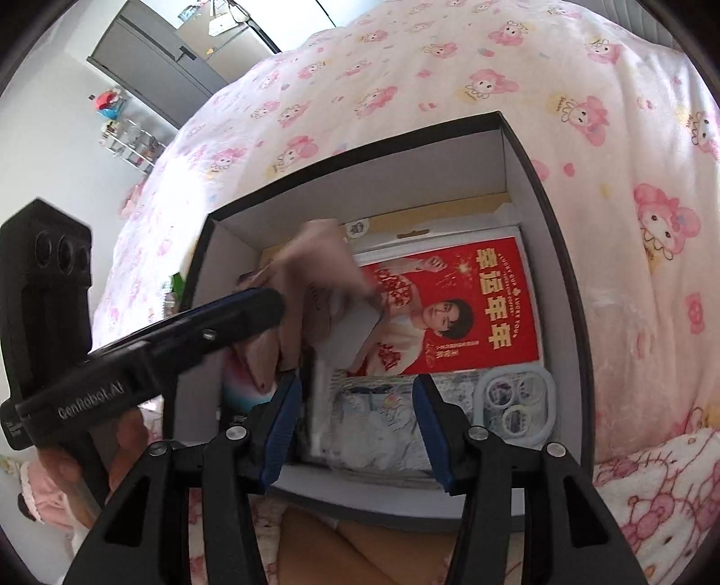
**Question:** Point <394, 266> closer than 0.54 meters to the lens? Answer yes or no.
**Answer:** yes

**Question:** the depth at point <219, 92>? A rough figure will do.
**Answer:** It's roughly 0.82 meters from the lens.

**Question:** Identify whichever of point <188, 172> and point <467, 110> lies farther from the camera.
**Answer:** It would be point <188, 172>.

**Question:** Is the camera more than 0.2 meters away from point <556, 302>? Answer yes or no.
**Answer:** no

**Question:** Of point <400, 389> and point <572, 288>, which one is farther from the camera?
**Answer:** Point <400, 389> lies farther out.

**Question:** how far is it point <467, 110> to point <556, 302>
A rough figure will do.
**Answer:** Around 0.28 meters, point to point.

